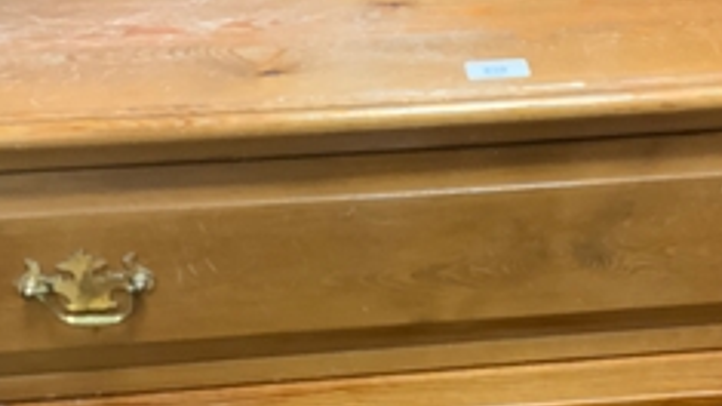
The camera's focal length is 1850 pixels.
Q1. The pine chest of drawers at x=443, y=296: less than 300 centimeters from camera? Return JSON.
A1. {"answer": true}

